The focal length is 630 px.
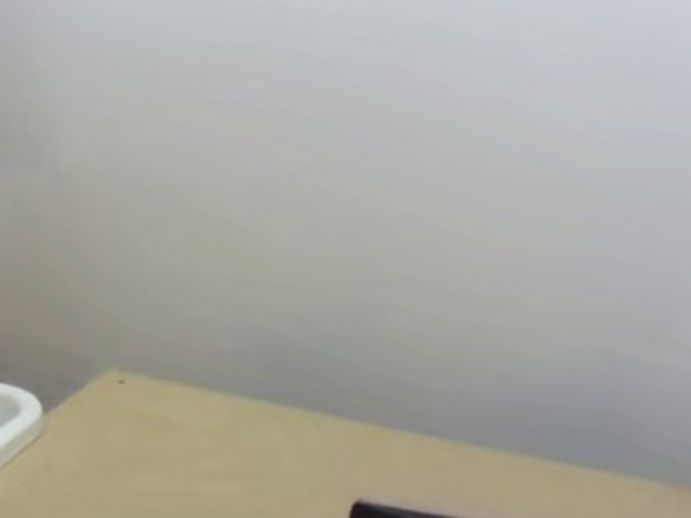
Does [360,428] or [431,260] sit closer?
[360,428]

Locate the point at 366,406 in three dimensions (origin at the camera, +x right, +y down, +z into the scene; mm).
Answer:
(27, 163, 697)

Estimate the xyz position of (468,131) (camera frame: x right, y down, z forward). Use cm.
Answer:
(13.5, -13.6, 65.6)

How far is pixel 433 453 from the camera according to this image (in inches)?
17.93

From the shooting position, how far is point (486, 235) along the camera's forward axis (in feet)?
2.196

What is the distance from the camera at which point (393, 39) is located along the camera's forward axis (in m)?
0.647

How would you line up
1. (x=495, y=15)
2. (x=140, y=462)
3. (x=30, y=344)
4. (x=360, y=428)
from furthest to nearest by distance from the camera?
(x=30, y=344), (x=495, y=15), (x=360, y=428), (x=140, y=462)

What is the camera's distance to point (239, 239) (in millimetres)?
683

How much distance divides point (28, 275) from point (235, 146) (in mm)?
306

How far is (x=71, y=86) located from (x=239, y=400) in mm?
441

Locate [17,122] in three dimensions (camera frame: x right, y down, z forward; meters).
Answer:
(-0.386, -0.180, 0.680)

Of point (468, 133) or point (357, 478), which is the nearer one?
point (357, 478)

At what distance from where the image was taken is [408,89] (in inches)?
25.75

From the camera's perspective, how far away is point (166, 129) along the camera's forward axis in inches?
26.48

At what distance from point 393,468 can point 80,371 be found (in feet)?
1.523

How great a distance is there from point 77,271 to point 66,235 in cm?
4.6

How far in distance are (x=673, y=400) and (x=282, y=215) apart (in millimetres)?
515

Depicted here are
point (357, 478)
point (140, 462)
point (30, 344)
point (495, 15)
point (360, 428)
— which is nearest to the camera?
point (140, 462)

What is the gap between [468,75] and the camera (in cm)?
64.8

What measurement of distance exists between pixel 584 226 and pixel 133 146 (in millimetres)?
509

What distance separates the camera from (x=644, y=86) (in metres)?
0.636

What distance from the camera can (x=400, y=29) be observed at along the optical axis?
64.5 centimetres

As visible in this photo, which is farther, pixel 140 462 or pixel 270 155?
pixel 270 155
